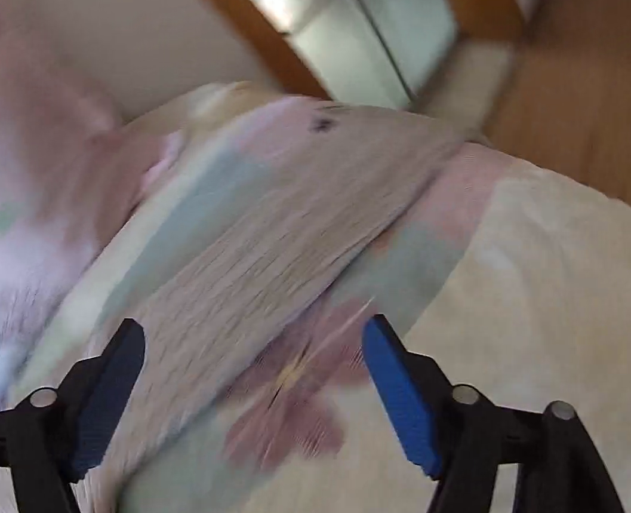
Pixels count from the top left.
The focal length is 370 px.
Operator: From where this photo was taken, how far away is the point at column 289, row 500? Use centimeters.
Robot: 13.8
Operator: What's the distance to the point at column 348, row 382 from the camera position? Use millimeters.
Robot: 163
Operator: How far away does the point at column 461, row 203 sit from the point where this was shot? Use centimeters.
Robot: 18.8
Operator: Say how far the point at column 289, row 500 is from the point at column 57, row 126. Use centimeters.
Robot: 40.2
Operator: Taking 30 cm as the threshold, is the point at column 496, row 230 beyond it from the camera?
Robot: nope
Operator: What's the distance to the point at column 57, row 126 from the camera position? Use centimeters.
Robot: 30.7
